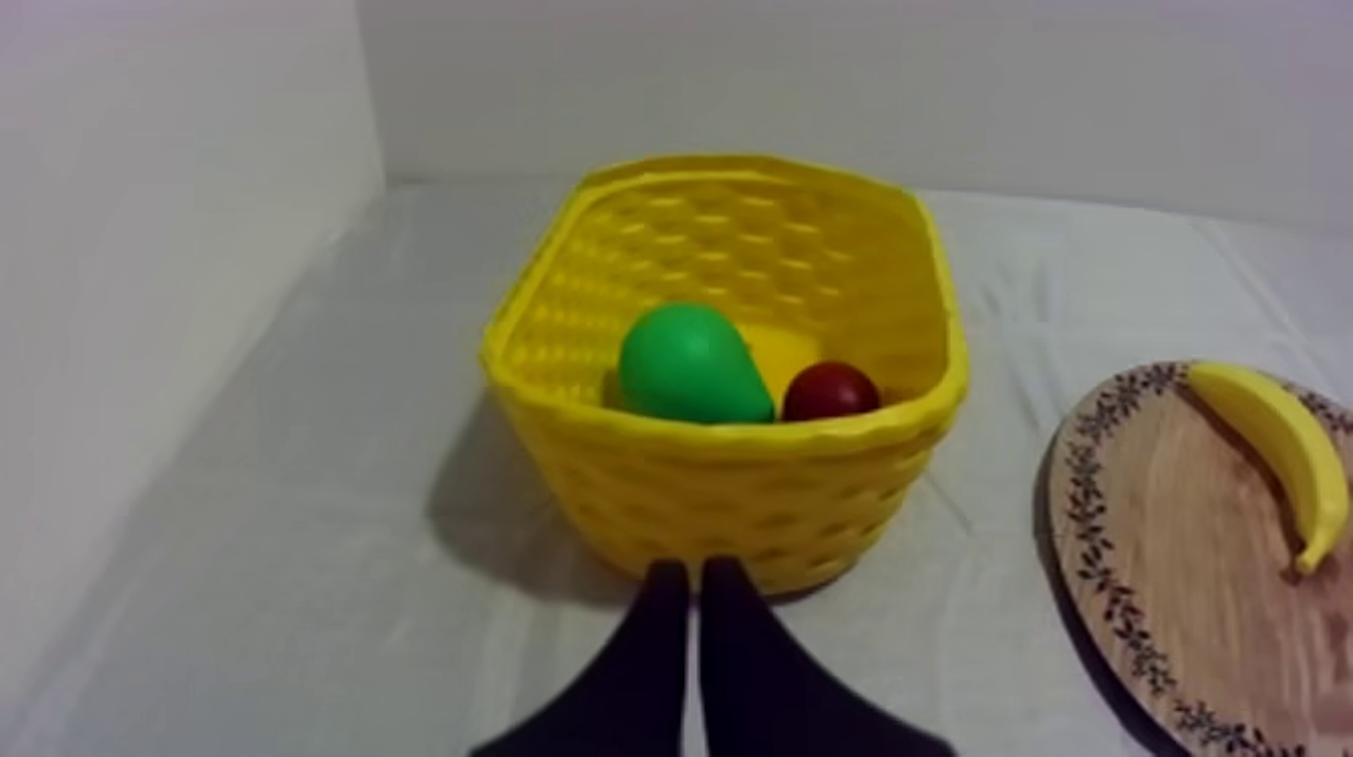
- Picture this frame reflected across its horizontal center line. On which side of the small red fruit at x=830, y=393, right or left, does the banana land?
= right
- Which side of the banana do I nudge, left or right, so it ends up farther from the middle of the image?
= left
